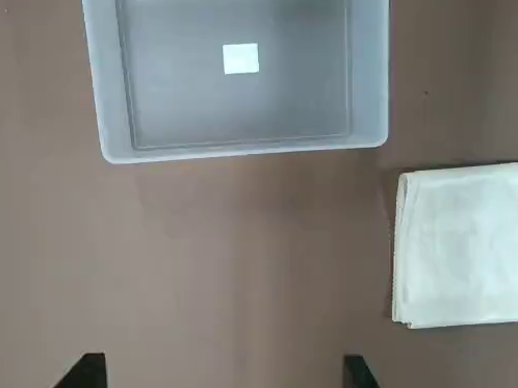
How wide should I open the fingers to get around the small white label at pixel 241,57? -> 4.7 centimeters
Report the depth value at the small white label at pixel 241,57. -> 52.9 centimeters
